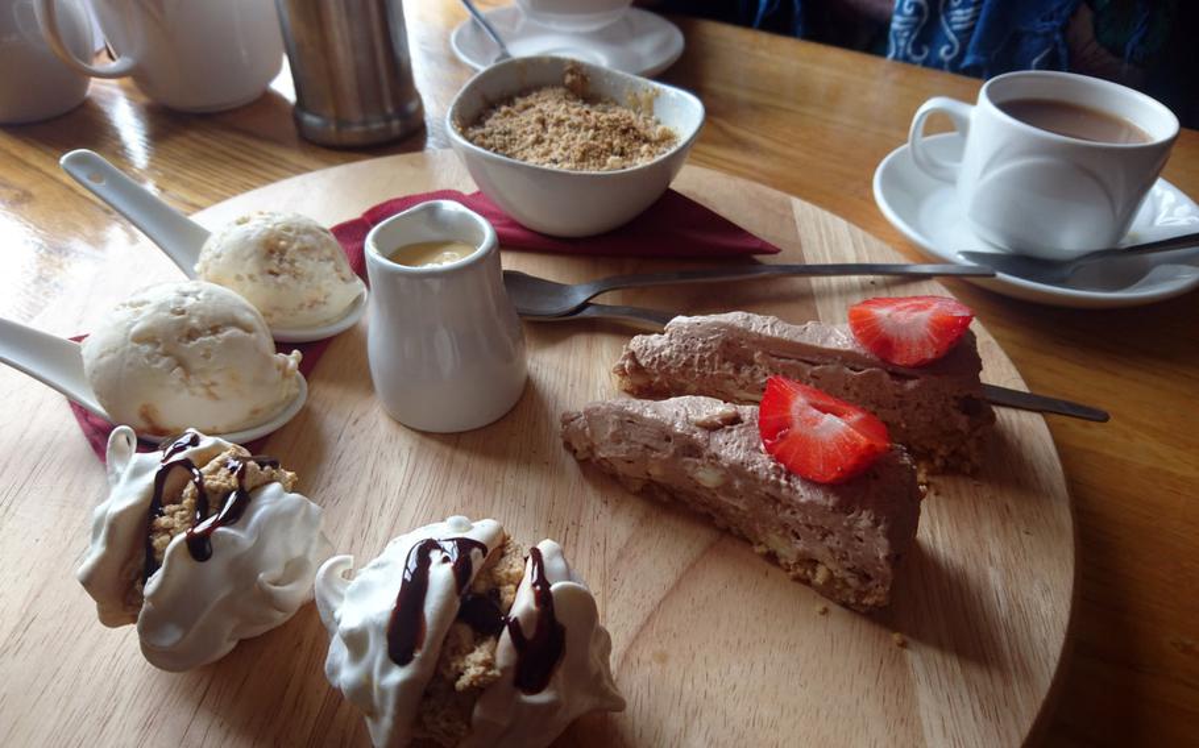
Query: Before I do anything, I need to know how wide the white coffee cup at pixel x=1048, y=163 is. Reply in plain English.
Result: The width of the white coffee cup at pixel x=1048, y=163 is 7.4 centimetres.
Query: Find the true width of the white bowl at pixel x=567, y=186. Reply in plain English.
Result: The white bowl at pixel x=567, y=186 is approximately 9.7 centimetres in width.
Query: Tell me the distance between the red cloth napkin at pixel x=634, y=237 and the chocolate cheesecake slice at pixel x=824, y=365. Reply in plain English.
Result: The distance of the red cloth napkin at pixel x=634, y=237 from the chocolate cheesecake slice at pixel x=824, y=365 is about 11.9 centimetres.
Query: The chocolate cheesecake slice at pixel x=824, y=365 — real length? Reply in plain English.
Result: Judging from the image, the chocolate cheesecake slice at pixel x=824, y=365 is about 12.9 centimetres long.
